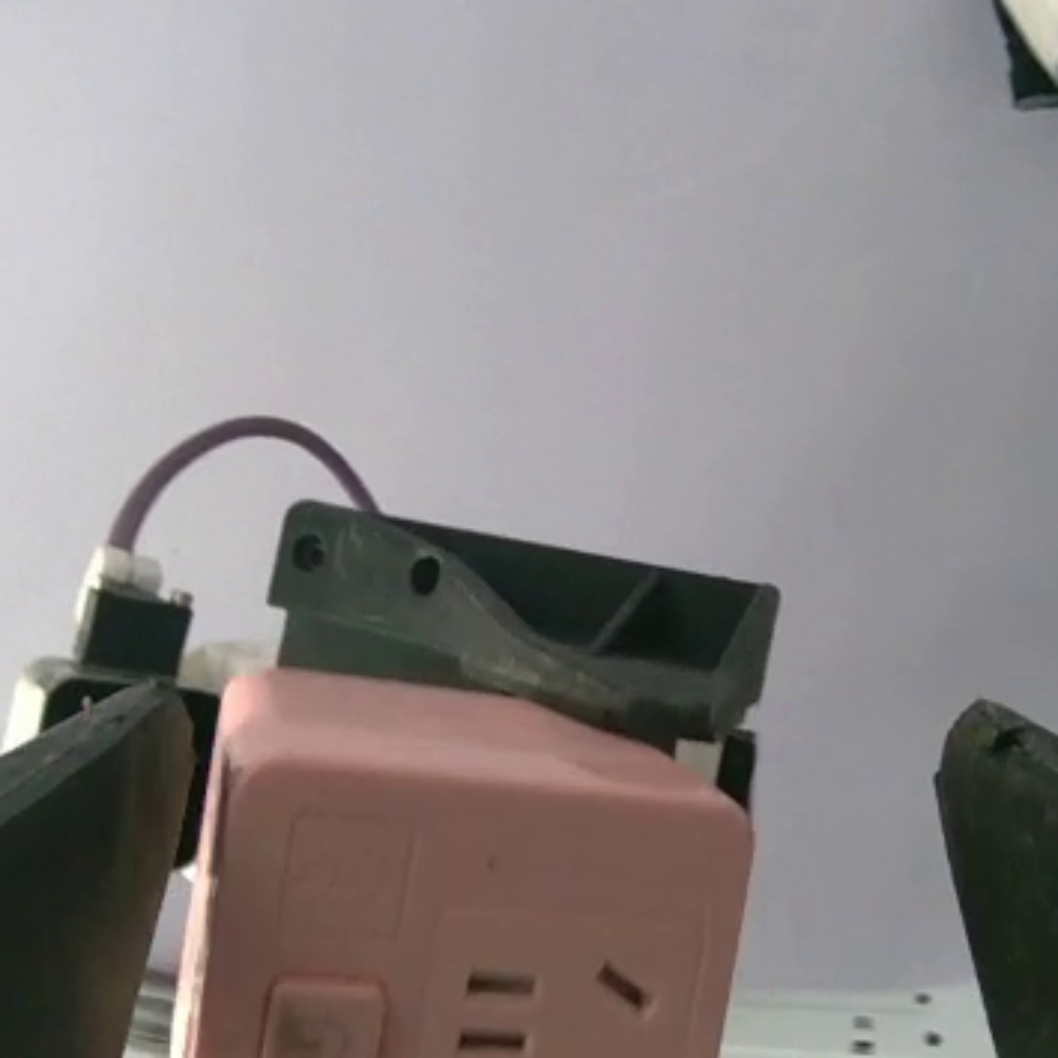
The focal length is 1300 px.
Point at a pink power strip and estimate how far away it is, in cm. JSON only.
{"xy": [473, 871], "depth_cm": 13.2}
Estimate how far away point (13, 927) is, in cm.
10.5
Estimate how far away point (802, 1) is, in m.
0.720
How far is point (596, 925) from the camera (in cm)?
13.5
